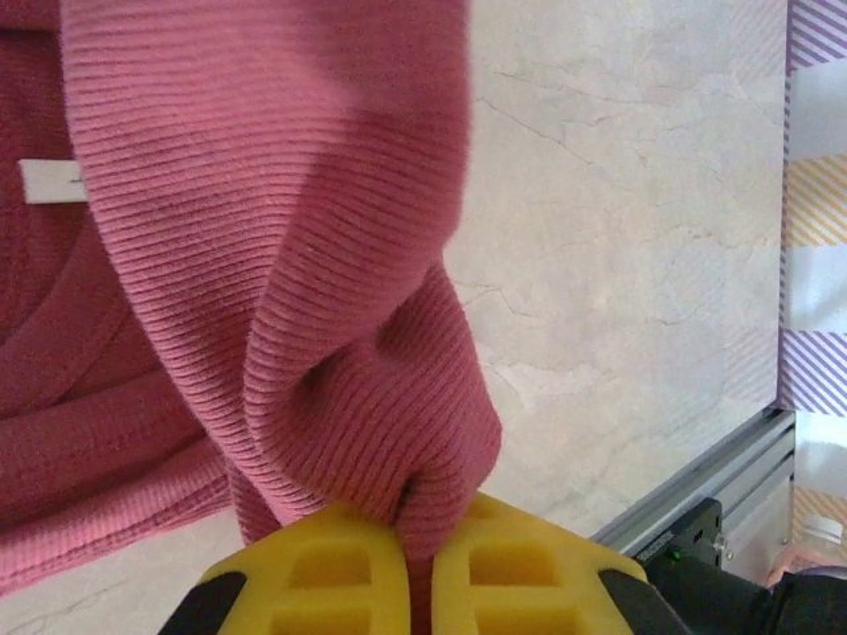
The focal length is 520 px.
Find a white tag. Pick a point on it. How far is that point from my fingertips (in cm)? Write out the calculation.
Where the fingertips would meet: at (420, 515), depth ≈ 9.3 cm
White tag: at (50, 181), depth ≈ 13.1 cm
Forward = object depth - fingertip depth = 13.1 - 9.3 = 3.8 cm
Right of the fingertips ≈ -9.4 cm
Down from the fingertips ≈ -7.0 cm
Distance = √(forward² + right² + down²) = √(3.8² + (-9.4)² + (-7.0)²) = 12.3 cm
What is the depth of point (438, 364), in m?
0.08
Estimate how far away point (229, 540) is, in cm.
17.3
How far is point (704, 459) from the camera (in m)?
0.42
